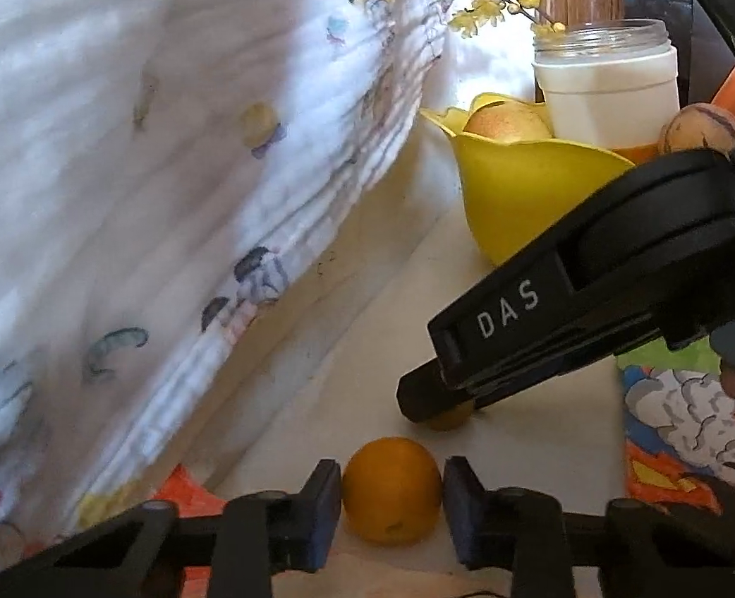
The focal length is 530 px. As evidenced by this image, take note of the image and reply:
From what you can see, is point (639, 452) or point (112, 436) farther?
point (639, 452)

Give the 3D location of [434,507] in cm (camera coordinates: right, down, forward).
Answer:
(2.0, 6.4, 15.1)

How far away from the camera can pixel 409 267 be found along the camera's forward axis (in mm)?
328

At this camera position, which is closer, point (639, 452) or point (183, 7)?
point (183, 7)

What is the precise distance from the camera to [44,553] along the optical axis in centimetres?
6.9

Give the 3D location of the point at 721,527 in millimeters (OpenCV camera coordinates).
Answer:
(127, 80, 142)

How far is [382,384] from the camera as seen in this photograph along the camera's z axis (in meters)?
0.233

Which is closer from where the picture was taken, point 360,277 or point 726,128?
point 726,128

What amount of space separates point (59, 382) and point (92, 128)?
0.046 meters

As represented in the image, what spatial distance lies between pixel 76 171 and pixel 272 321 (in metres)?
0.137

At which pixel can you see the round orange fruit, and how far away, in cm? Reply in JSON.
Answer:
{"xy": [392, 491], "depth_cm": 14.7}

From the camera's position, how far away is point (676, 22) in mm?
492

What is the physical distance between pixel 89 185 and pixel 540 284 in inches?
3.45

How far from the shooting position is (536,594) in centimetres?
6.2

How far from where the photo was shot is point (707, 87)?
51.3cm

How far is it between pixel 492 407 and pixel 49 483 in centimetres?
17.5

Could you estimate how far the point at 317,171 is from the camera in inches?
6.95

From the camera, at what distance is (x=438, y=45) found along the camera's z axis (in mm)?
275
